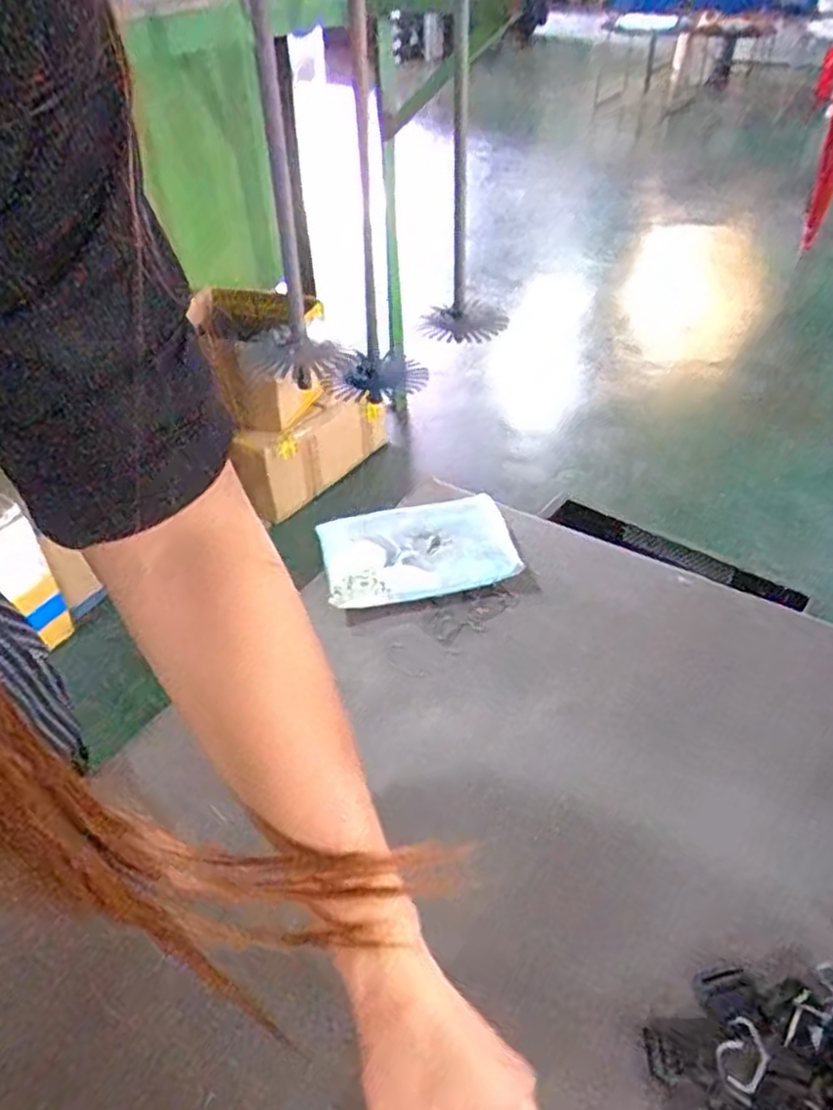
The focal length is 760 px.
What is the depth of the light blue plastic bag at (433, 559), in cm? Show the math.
Edge pixels: (325, 569), (511, 536)
Real size ≈ 16.5 cm
Size in pixels = √((511 − 325)² + (569 − 536)²) = 189 px
Distance = focal length × real size ÷ size in pixels = 760 × 16.5 ÷ 189 = 66.3 cm
